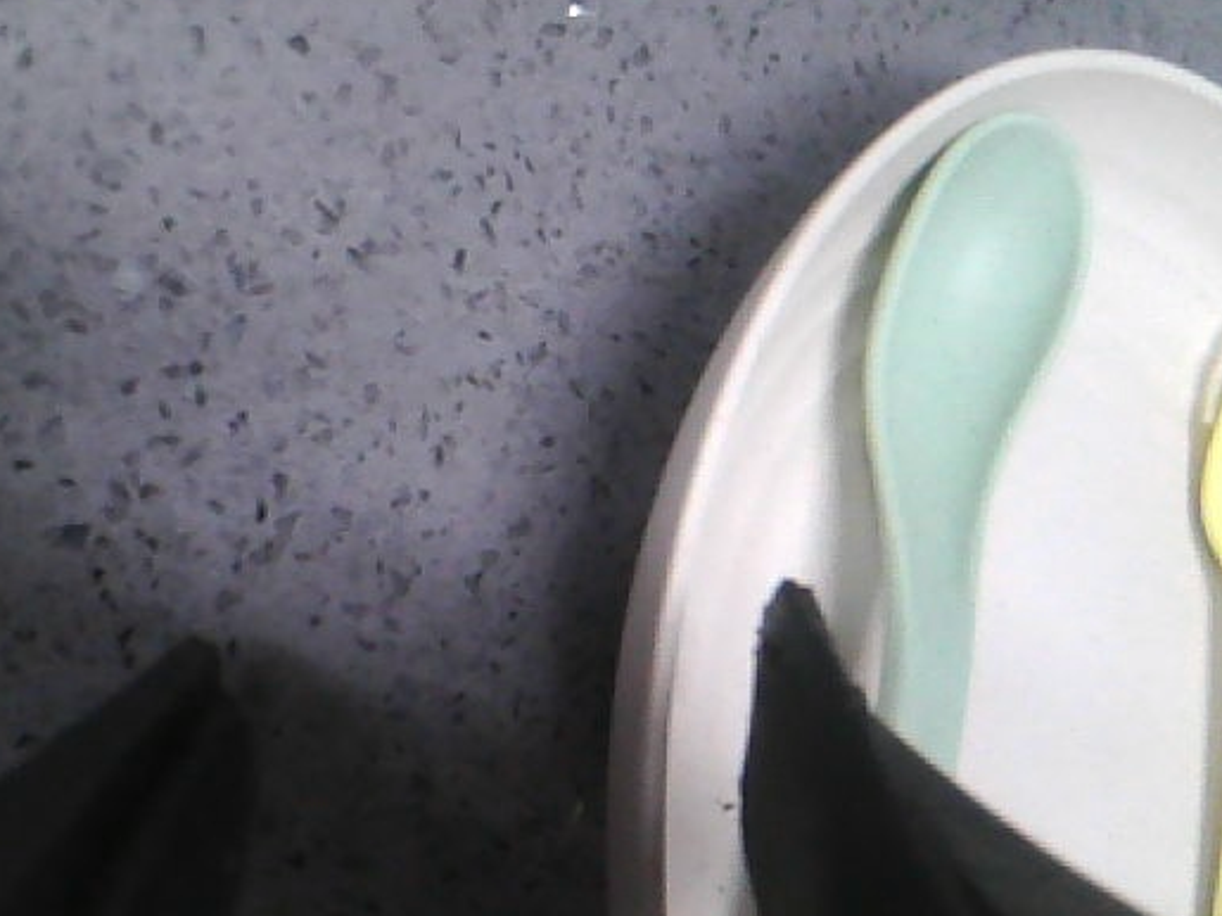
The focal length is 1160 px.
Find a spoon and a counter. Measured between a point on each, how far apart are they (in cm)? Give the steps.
Spoon: at (959, 418), depth ~ 17.9 cm
Counter: at (188, 326), depth ~ 13.5 cm
Difference in the image plane ~ 10.6 cm
Depth difference = 17.9 - 13.5 = 4.4 cm
Total distance = sqrt(difference in the image plane**2 + depth difference**2) = sqrt(10.6**2 + 4.4**2) = 11.5 cm
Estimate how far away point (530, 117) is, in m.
0.164
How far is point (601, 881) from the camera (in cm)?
15.6
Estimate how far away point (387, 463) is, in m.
0.147
